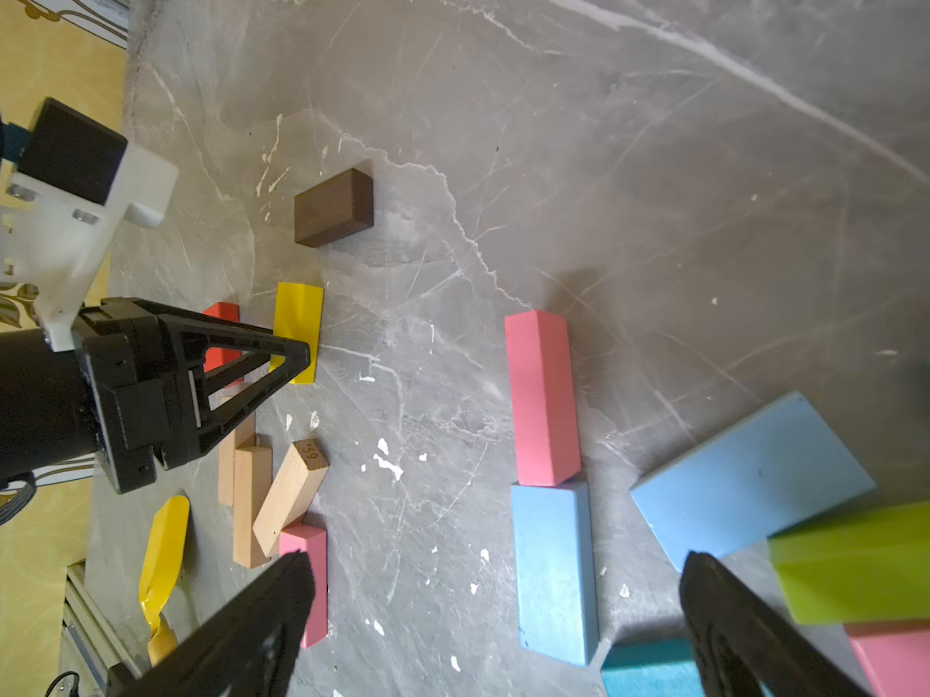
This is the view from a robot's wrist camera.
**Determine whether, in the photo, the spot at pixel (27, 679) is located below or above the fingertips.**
below

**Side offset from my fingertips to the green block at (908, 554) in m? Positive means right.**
+0.099

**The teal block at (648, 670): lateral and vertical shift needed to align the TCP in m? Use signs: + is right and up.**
(+0.054, -0.061)

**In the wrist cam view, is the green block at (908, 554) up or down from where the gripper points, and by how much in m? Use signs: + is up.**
+0.006

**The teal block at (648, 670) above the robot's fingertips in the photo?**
no

